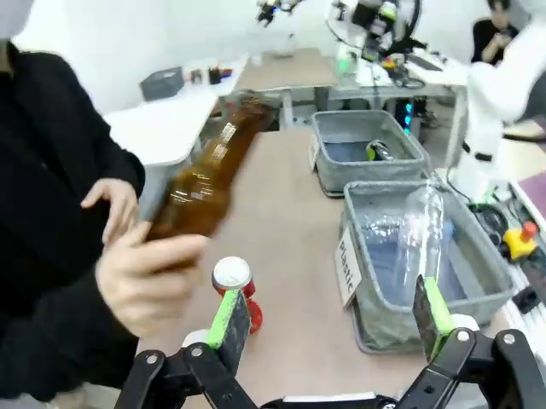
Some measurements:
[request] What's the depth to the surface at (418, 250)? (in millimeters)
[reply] ~452 mm.
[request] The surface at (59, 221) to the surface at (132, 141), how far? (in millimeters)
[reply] ~725 mm.
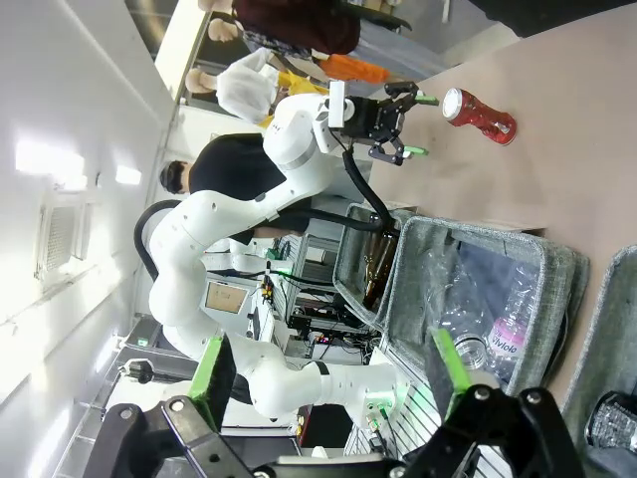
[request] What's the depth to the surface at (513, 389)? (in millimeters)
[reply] ~322 mm.
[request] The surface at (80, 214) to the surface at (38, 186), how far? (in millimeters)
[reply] ~803 mm.
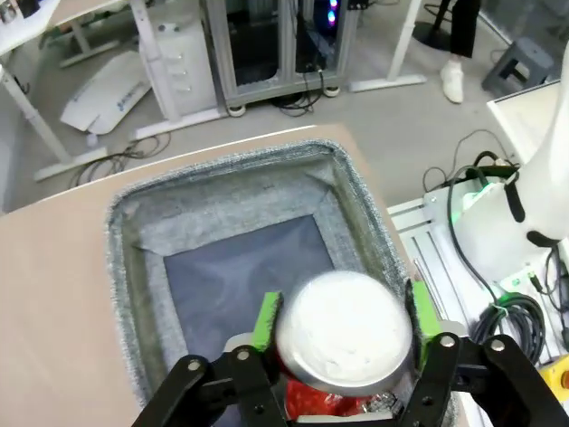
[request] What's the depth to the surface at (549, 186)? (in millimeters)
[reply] ~286 mm.
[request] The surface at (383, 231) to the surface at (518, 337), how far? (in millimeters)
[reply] ~389 mm.
